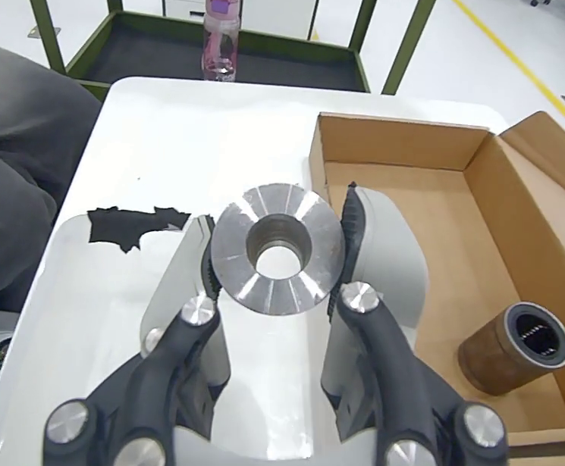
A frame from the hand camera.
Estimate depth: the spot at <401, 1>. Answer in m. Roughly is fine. Close to 2.64 m.
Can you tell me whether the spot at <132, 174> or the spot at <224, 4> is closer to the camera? Looks like the spot at <132, 174>.
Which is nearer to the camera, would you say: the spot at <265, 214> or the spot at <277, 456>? the spot at <265, 214>
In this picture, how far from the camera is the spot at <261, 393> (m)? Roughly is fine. Somewhere near 0.29 m.
